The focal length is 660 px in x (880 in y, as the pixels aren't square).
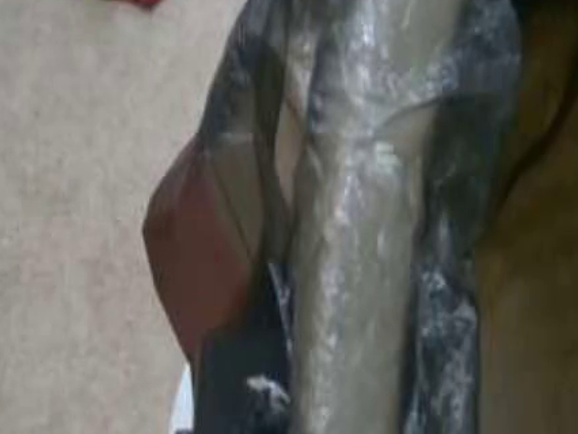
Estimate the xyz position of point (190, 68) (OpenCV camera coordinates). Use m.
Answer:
(-0.103, -0.113, 0.688)

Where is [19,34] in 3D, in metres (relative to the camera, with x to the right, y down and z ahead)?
(-0.283, -0.143, 0.683)

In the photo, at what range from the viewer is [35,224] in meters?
0.550

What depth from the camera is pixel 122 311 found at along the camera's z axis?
1.688ft

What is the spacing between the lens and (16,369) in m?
0.471

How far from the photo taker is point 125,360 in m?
0.490

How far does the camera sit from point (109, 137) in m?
0.618

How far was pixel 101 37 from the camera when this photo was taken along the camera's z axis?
0.698 metres

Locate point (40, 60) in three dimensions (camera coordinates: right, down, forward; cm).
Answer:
(-25.5, -12.0, 66.6)

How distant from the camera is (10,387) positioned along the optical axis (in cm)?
46.2

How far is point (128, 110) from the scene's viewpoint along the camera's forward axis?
64.3 cm

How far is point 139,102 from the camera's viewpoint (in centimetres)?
65.0
